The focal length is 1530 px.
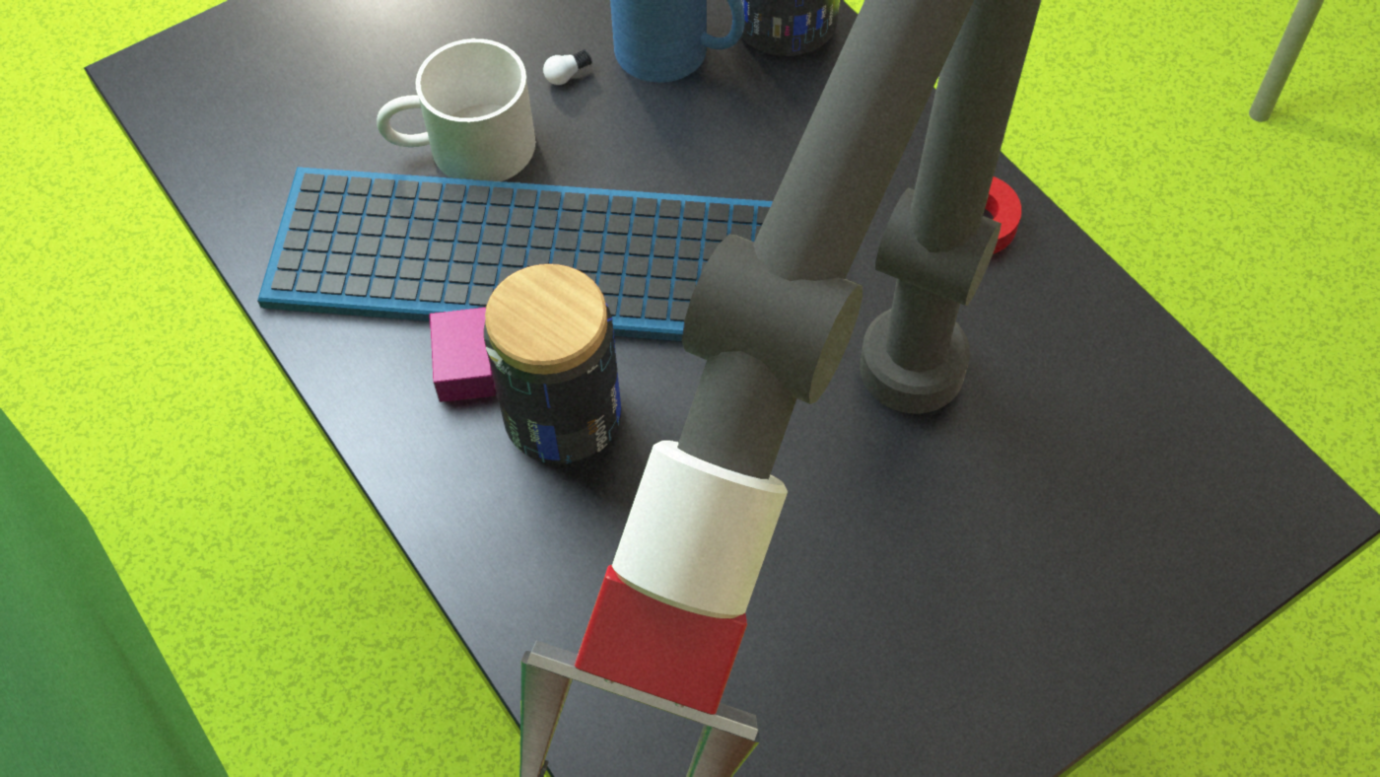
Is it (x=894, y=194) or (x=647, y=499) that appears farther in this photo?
(x=894, y=194)

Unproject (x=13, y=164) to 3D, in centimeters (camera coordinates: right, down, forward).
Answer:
(-90.3, -29.9, 203.8)

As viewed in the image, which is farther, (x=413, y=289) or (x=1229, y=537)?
(x=413, y=289)

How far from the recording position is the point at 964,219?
0.945 metres

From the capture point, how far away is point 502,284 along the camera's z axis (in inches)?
39.77

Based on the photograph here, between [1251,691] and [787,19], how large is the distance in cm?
90.6

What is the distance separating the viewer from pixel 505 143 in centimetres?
119.4

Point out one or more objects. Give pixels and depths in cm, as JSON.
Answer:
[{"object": "jar", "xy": [553, 363], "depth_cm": 98.0}, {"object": "mug", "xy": [470, 94], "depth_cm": 125.2}]

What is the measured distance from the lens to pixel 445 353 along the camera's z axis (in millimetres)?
1109

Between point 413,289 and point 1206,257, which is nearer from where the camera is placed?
point 413,289

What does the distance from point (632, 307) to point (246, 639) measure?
779 mm

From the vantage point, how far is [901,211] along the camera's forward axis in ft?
3.206

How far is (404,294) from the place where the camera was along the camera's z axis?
1.152 meters

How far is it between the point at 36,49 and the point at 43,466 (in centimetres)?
79.6

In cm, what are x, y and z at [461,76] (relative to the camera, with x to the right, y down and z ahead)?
(-18.4, -25.2, 123.2)

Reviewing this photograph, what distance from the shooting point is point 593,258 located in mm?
1166

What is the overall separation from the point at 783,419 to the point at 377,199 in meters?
0.607

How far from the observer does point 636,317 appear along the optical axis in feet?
3.744
